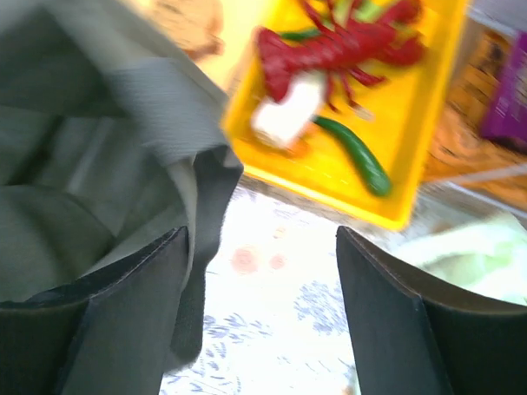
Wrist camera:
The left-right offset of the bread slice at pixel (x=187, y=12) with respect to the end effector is 102 mm to the left.
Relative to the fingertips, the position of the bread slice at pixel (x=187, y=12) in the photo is higher.
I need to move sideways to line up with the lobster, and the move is 83 mm to the right.
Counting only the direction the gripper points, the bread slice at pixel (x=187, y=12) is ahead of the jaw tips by 380 mm.
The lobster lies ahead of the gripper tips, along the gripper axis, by 293 mm.
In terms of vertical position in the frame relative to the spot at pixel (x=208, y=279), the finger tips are further up.
